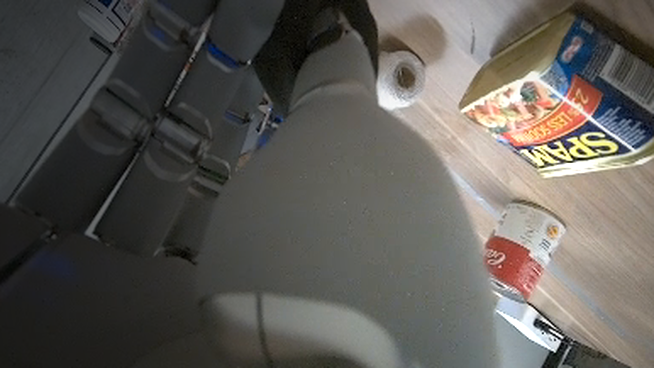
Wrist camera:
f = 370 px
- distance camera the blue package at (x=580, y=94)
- The blue package at (x=580, y=94) sits about 10.1 inches away.
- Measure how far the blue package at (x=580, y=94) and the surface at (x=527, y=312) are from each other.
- 32.9 inches
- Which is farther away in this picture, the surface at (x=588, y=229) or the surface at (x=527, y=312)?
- The surface at (x=527, y=312) lies farther out.
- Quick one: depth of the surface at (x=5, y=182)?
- It's 62.8 inches away.
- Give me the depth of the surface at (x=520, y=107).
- I'd estimate 11.1 inches.
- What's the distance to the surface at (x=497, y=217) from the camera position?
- 25.2 inches or so.
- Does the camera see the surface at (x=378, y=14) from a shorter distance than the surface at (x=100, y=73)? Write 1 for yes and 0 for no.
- 1
